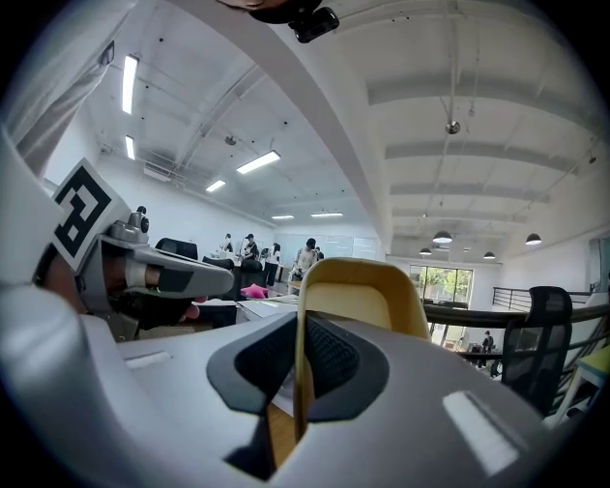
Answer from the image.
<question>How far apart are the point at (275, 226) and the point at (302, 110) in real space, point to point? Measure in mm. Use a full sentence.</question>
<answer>From the point at (275, 226) to the point at (302, 110) it is 5323 millimetres.</answer>
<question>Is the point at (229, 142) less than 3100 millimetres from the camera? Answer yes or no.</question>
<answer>yes</answer>
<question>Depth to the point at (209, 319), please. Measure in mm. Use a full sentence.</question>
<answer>The z-distance from the camera to the point at (209, 319) is 313 millimetres.</answer>
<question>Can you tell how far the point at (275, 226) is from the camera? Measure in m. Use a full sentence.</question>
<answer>The point at (275, 226) has a depth from the camera of 5.969 metres.</answer>
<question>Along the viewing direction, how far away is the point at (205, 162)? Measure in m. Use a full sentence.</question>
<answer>Seen from the camera, the point at (205, 162) lies at a depth of 3.453 metres.</answer>
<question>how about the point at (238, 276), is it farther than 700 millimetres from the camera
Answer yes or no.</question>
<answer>yes</answer>
